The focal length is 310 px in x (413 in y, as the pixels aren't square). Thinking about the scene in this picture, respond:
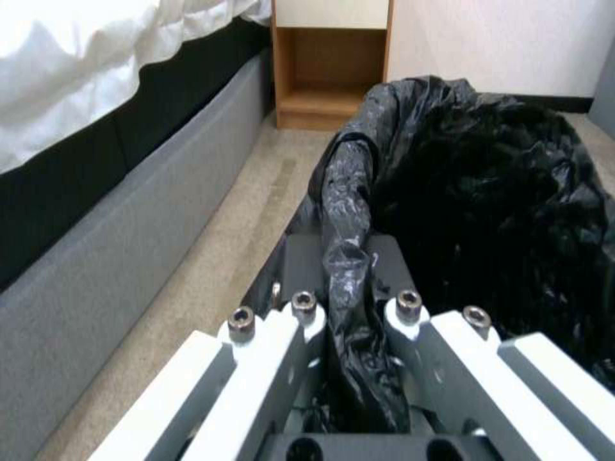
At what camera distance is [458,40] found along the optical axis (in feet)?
4.164

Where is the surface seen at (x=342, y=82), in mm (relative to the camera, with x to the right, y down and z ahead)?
(154, -477, 1366)

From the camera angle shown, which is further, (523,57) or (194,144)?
(523,57)

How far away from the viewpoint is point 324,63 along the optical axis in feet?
4.463

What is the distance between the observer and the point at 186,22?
610mm

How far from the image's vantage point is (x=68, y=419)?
467 mm

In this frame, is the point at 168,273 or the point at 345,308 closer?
the point at 345,308

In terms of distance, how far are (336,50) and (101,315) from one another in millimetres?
1163

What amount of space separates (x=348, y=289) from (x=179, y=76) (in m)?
0.716

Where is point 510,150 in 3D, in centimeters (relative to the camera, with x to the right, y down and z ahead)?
(12.0, -3.4, 18.3)

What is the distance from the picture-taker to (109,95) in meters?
0.420

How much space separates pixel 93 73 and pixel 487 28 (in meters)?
1.370

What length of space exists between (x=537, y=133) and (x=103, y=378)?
621mm

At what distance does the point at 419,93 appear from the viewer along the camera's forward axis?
0.165 m

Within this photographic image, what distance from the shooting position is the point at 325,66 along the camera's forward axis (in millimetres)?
1366

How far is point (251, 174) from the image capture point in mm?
980

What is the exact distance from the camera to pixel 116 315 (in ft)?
1.738

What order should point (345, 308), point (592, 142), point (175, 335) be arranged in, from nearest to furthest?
1. point (345, 308)
2. point (175, 335)
3. point (592, 142)

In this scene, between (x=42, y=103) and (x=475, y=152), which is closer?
(x=475, y=152)

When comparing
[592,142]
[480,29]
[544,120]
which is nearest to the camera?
[544,120]

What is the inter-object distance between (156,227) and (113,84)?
238mm

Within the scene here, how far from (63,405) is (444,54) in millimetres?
1459

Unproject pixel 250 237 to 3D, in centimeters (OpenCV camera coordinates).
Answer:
(-13.8, 1.7, 76.8)
